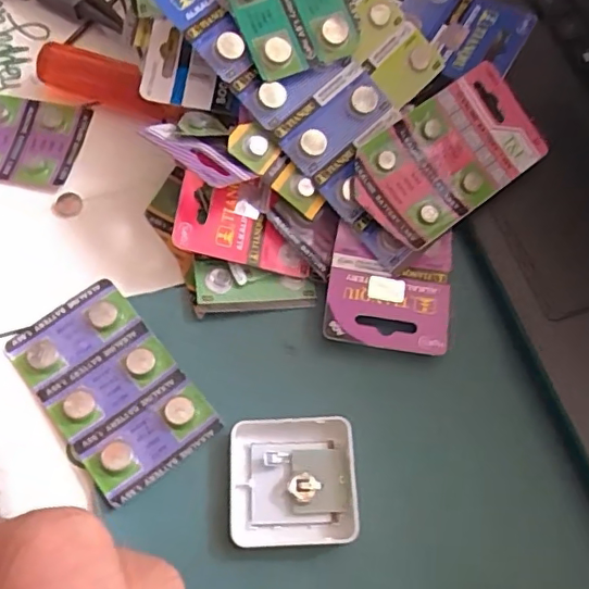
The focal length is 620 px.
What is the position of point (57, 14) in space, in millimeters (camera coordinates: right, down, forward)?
(-126, -149, 332)

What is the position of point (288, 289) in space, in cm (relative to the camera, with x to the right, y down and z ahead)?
(-0.3, -0.2, 26.9)

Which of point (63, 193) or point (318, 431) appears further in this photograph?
point (63, 193)

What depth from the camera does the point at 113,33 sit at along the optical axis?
0.329 m

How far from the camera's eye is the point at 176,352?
0.256m

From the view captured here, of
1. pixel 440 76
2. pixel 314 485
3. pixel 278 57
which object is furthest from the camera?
pixel 440 76

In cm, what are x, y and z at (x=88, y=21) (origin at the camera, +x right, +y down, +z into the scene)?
(-10.8, -14.3, 32.7)

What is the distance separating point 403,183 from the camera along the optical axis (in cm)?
26.0

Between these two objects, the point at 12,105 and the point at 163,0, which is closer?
the point at 163,0

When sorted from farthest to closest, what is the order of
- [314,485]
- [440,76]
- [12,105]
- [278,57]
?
1. [12,105]
2. [440,76]
3. [278,57]
4. [314,485]

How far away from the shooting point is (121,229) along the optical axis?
284 millimetres

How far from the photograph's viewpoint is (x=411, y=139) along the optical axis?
0.862 ft

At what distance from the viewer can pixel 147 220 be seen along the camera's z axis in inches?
11.20

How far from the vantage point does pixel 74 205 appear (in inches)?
11.29

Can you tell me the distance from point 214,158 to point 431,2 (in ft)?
0.435

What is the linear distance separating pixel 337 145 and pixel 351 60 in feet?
0.125

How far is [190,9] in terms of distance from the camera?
0.258 m

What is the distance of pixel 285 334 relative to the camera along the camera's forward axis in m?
0.262

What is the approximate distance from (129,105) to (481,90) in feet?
0.549

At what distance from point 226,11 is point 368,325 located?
14.3 cm

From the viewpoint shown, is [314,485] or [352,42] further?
[352,42]

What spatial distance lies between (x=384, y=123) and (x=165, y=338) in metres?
0.129

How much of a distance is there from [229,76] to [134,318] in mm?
108
